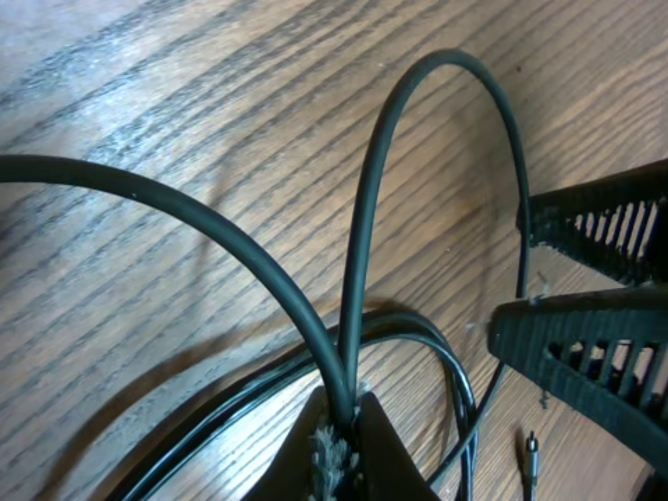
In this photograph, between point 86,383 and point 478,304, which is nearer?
point 86,383

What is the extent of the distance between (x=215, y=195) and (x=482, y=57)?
0.13 metres

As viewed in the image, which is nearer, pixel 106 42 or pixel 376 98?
pixel 106 42

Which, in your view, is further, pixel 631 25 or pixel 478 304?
pixel 631 25

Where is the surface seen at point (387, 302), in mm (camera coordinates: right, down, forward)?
(22, 21, 181)

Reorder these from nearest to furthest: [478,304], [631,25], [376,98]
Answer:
[376,98], [478,304], [631,25]

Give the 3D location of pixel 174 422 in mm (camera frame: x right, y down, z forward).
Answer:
(-48, 52, 138)

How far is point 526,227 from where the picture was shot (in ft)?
0.67

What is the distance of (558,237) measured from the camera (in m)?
0.20

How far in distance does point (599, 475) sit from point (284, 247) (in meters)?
0.34

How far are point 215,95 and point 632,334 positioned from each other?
0.12m

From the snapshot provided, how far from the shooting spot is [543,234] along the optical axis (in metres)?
0.20

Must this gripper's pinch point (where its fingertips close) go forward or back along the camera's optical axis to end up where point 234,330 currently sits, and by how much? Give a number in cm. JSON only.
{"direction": "forward", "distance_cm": 5.0}

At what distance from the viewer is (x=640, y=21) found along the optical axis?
26.9cm

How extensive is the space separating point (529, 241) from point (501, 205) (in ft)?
0.07

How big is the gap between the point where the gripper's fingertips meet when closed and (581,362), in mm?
64

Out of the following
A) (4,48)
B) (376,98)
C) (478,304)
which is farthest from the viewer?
(478,304)

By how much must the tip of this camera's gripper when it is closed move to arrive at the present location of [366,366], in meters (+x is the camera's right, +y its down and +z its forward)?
(0.011, 0.012, 0.085)

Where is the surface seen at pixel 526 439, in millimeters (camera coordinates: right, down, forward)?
(114, 112, 263)

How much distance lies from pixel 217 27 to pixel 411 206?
0.09 metres

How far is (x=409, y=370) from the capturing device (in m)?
0.20

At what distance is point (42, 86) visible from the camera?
10.8 cm

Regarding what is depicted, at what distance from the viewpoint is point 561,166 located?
241 mm

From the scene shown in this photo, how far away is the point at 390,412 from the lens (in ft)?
0.63

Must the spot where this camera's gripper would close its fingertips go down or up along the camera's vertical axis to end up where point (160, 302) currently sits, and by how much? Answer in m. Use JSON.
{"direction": "up", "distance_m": 0.019}

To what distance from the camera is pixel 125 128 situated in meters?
0.12

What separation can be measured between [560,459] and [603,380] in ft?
0.74
